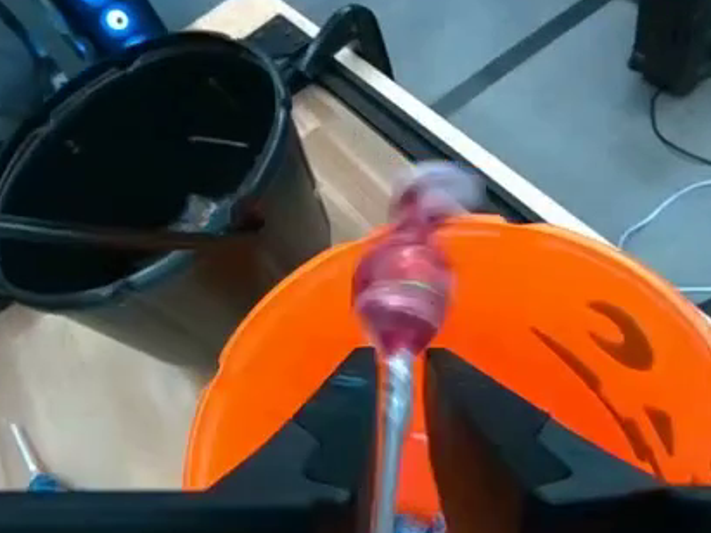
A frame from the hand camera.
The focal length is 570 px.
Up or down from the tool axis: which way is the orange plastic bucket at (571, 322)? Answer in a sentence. Move the gripper down.
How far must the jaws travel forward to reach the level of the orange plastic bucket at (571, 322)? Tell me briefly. Estimated 115 millimetres.
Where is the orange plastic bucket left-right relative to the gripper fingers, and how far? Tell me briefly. Looks like 77 millimetres right.
